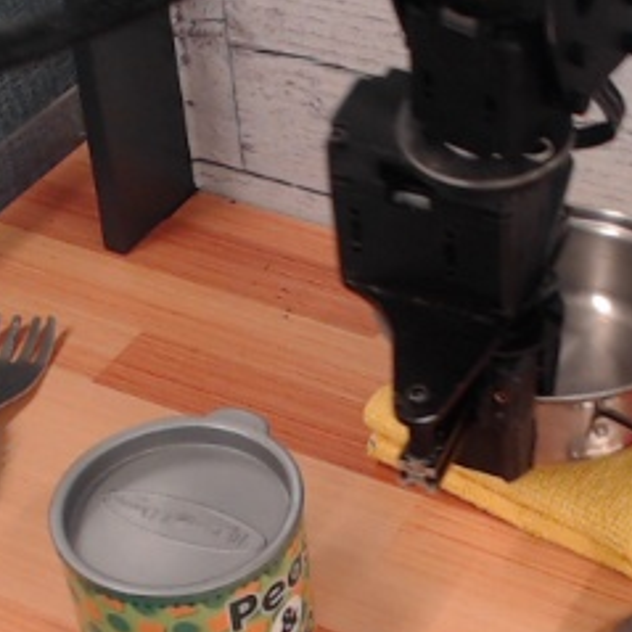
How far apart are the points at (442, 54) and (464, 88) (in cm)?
0.9
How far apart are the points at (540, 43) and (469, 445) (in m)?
0.128
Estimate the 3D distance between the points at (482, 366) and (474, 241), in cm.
3.6
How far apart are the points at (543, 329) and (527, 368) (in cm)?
1.8
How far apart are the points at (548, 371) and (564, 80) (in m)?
0.108
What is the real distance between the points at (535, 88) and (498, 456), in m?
0.118
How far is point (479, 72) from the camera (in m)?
0.342
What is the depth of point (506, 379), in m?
0.399
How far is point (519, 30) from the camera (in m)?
0.331
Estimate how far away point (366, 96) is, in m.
0.377
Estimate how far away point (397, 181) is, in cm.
37.0
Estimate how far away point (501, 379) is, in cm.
40.0
